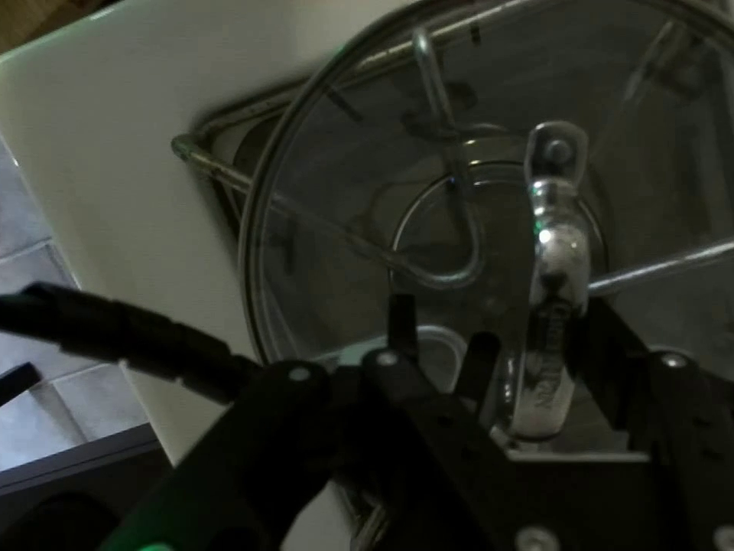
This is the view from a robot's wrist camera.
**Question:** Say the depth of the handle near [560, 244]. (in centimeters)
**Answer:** 15 cm.

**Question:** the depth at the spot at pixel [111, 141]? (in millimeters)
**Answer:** 246 mm.

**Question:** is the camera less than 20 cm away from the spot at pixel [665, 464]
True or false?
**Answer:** True.

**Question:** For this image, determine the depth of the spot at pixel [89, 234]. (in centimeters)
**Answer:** 26 cm.

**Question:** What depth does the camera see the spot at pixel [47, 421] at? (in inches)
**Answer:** 53 in.

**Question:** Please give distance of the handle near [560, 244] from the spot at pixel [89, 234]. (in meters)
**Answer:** 0.21 m.

